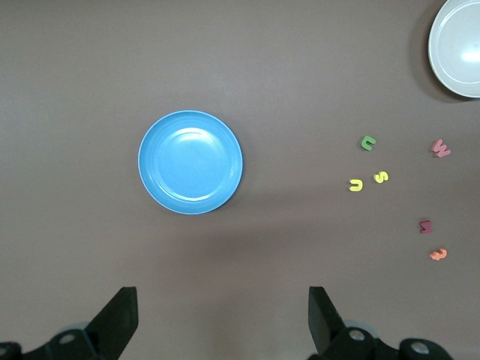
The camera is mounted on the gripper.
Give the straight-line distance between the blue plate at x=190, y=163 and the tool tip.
0.424 meters
